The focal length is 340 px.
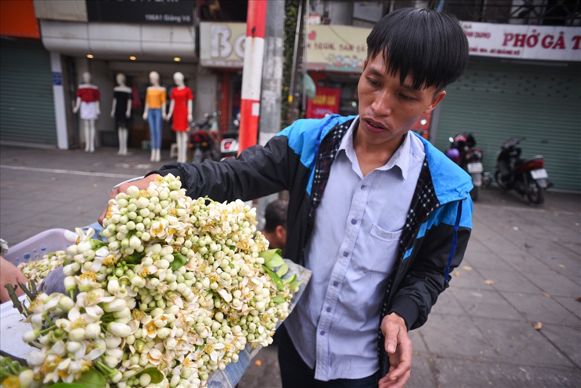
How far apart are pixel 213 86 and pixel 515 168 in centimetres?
837

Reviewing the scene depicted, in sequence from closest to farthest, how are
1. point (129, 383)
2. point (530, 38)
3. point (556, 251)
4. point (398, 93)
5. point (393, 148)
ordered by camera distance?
point (129, 383) → point (398, 93) → point (393, 148) → point (556, 251) → point (530, 38)

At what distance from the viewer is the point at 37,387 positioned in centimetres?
69

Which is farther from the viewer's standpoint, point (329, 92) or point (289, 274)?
point (329, 92)

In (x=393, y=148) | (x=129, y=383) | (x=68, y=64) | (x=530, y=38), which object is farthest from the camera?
(x=68, y=64)

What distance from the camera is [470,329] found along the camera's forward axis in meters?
3.28

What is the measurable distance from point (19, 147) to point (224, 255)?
12441 mm

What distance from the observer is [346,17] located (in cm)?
1135

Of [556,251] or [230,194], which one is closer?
[230,194]

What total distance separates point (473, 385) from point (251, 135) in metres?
2.62

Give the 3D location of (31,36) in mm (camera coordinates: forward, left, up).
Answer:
(9562, 7248, 4393)

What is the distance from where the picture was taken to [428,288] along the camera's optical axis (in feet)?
4.46

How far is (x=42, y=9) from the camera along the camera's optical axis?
927 cm

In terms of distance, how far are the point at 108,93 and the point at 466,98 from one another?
36.7 ft

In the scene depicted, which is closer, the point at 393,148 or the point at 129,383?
the point at 129,383

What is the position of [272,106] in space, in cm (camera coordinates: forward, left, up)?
(339, 18, 86)

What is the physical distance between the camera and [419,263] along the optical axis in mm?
1437

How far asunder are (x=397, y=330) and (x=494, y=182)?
999cm

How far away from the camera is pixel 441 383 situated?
262 cm

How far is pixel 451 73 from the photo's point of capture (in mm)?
1185

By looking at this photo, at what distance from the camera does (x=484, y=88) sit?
938 cm

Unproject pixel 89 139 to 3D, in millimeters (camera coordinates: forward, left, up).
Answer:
(10453, 6163, 1672)

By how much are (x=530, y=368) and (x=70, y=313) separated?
3.41 m
